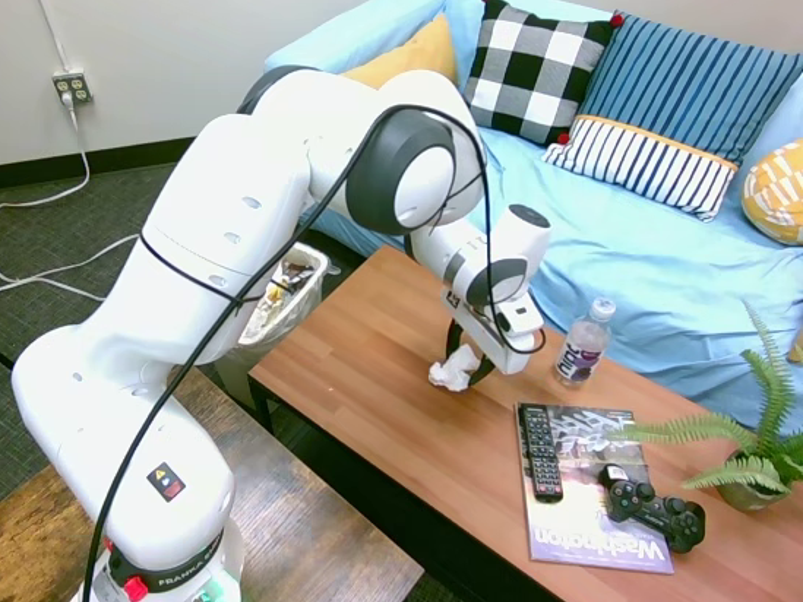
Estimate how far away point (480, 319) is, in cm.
95.6
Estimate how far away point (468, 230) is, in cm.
82.8
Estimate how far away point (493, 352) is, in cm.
93.4
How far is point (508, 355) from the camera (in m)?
0.897
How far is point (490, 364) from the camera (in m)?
0.958
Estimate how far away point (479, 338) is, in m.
0.962
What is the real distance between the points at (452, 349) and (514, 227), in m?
0.320
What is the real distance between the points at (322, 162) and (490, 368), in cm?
63.3
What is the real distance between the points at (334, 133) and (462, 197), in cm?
20.2
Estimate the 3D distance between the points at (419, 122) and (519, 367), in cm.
58.6
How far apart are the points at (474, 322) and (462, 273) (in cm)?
19.7
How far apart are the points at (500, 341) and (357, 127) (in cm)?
57.7
